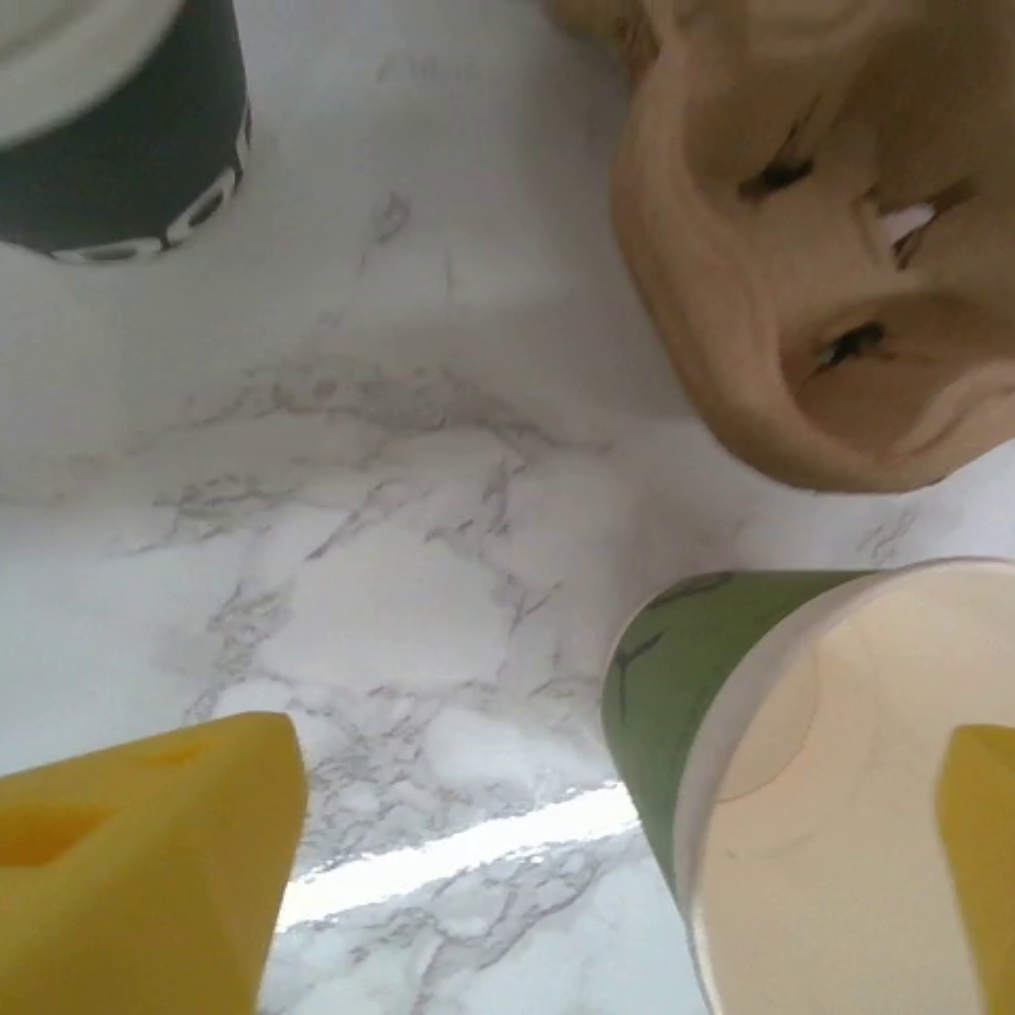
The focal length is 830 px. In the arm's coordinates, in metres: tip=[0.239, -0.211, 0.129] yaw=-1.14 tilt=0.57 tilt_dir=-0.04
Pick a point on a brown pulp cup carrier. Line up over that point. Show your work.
Brown pulp cup carrier: at (868, 223)
Going straight down, the gripper lands at: (492, 613)
Error right in the image ≈ 0.090 m
Error up in the image ≈ 0.100 m
Image right, in the arm's axes = (cos(yaw), sin(yaw)) = (cos(-1.14), sin(-1.14)) = (0.418, -0.909)
Image up, in the arm's axes = (-sin(yaw), cos(yaw)) = (0.909, 0.418)
Move = error right * image right + error up * image up = 0.090 * (0.418, -0.909) + 0.100 * (0.909, 0.418) = (0.129, -0.040) m
New position = tip + move = (0.239, -0.211) + (0.129, -0.040) = (0.368, -0.251) m
Length of the move = sqrt(0.129^2 + (-0.040)^2) = 0.135 m
Lined up before moving (within 0.02 m)? 0.135 >= 0.02, so no
